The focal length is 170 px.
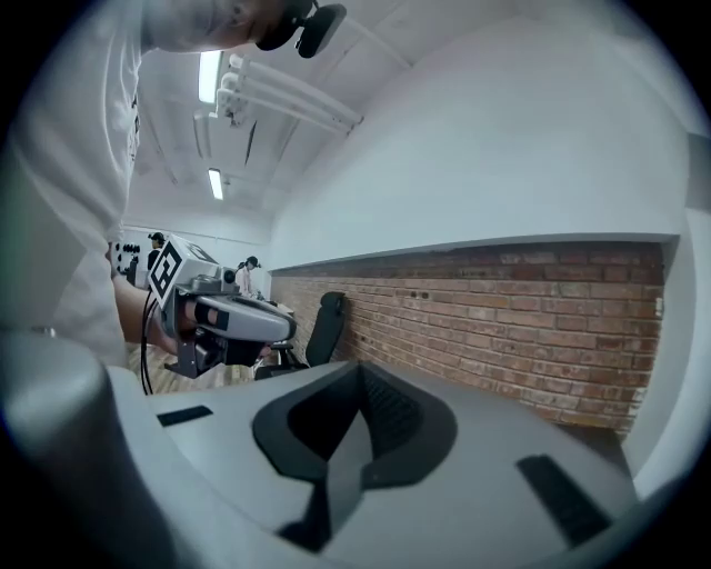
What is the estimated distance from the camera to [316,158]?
7.139 feet

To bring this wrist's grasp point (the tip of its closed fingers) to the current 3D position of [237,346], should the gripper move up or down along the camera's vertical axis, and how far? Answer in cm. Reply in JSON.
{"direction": "down", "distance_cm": 2.7}

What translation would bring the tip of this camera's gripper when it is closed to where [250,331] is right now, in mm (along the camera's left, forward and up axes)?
(92, 28, 6)

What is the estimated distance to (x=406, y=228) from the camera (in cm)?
79.8

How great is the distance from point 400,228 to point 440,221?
8.63 inches

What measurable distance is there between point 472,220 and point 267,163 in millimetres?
3210

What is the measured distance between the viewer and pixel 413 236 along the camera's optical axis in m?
0.76

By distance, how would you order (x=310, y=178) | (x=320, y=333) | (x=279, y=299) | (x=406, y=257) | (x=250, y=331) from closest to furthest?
(x=250, y=331) < (x=406, y=257) < (x=320, y=333) < (x=310, y=178) < (x=279, y=299)

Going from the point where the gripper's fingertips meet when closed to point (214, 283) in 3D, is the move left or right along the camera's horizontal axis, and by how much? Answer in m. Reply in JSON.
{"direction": "left", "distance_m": 0.158}

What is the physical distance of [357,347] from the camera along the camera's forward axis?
1.20 meters

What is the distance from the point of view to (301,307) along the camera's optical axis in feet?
7.21

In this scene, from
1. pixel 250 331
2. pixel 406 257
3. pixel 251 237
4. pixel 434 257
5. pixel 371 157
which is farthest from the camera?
pixel 251 237

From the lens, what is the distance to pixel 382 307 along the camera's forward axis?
1.05m

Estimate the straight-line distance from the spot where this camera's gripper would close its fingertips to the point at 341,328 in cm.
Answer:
105.2

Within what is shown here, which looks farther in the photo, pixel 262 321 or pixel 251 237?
pixel 251 237

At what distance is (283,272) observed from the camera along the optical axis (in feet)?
10.43

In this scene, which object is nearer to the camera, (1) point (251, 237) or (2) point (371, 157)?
(2) point (371, 157)

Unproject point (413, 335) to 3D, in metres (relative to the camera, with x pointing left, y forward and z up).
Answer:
(-0.291, 0.843, -0.289)

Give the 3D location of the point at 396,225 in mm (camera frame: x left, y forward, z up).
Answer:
(-195, 849, 293)

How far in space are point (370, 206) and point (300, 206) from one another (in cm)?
174.0

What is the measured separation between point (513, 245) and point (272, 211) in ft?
16.46

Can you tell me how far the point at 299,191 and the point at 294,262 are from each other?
1335mm

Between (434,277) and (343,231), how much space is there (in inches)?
30.28

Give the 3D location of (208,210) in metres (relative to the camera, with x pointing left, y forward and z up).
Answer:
(3.802, 3.206, 1.768)

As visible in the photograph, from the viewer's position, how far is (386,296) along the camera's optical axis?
103.3 centimetres

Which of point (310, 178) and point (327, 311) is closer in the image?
point (327, 311)

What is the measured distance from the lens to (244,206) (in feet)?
12.22
